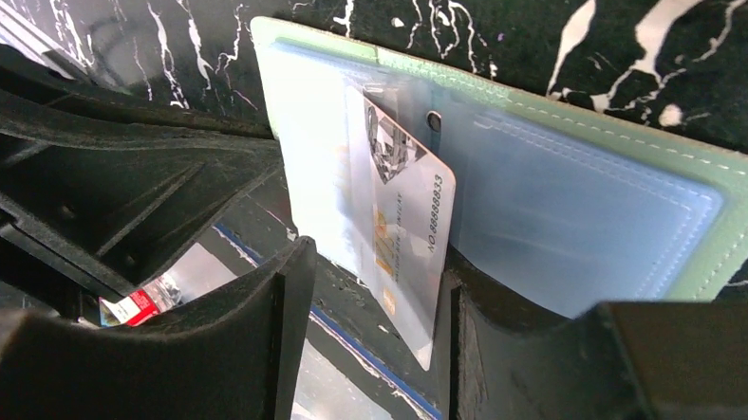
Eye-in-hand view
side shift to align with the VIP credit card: right: 1.1 cm
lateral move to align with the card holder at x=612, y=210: right: 6.1 cm
